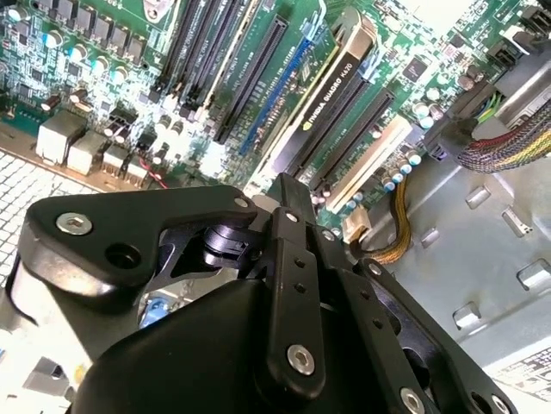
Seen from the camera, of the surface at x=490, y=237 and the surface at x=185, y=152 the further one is the surface at x=185, y=152.
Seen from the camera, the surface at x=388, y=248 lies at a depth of nine inches.
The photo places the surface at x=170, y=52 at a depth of eight inches.
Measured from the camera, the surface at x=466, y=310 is seven inches away.
